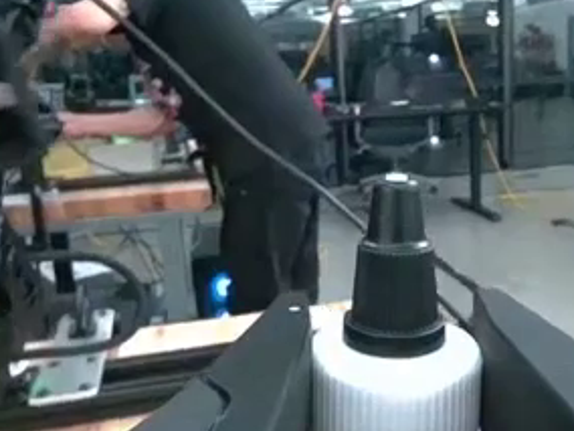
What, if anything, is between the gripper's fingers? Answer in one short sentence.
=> A white, ridged bottle top with a black pointed nozzle is between the fingers.
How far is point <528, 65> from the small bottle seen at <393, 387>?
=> 17.8 ft.
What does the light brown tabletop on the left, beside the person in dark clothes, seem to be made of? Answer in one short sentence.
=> It seems to be made of wood.
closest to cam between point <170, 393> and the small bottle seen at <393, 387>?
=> The small bottle seen at <393, 387>.
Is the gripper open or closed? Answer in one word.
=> Open
